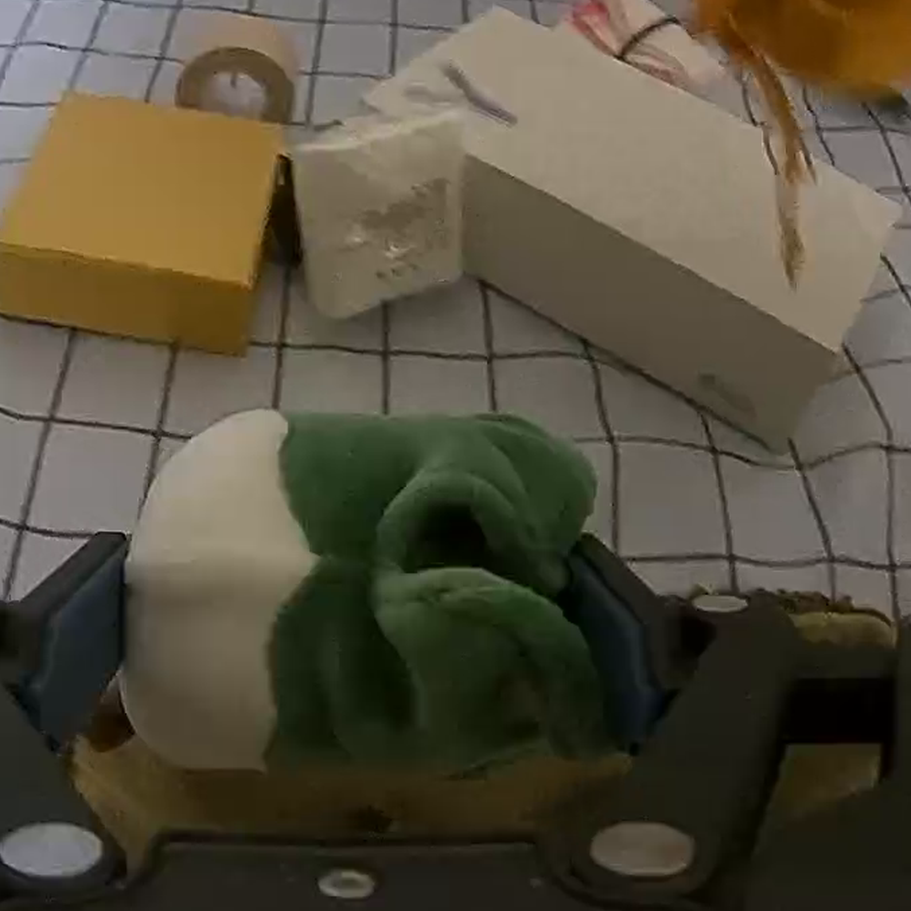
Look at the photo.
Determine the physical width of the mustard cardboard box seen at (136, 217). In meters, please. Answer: 0.082
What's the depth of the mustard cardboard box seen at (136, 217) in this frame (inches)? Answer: 12.3
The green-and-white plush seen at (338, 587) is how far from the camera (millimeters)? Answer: 119
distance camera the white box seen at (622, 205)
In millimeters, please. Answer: 307
